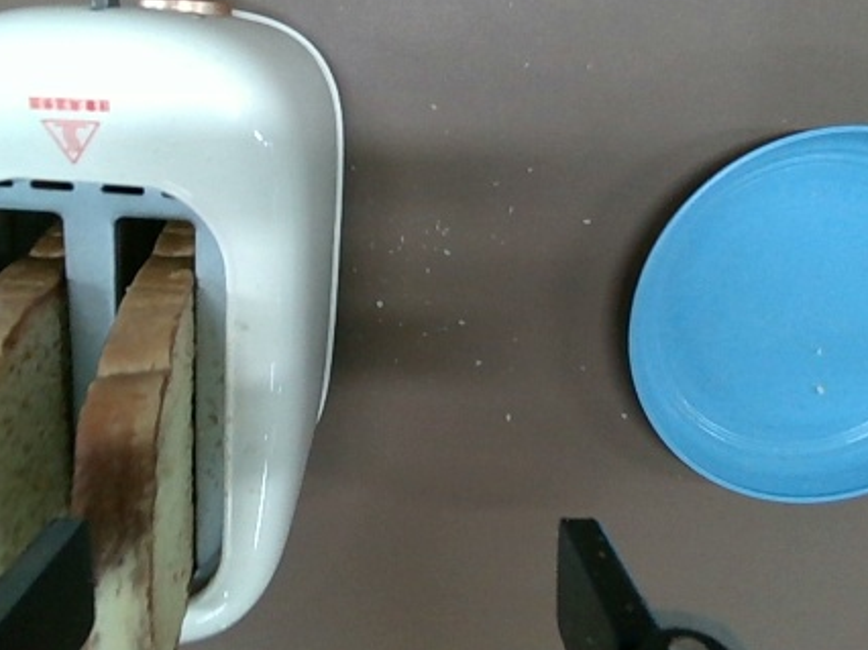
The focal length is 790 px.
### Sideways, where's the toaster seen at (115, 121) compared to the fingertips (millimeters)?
My estimate is 66 millimeters left.

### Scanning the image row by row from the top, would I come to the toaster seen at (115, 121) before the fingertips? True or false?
True.

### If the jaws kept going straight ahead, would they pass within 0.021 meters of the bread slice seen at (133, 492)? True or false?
false

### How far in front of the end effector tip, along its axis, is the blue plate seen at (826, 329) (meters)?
Close to 0.245 meters.

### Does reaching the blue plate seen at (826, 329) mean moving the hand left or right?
I'd say right.

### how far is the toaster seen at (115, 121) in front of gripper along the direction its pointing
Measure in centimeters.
Around 7.4 centimeters forward.

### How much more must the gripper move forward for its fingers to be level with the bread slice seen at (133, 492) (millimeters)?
The bread slice seen at (133, 492): 21 millimeters.

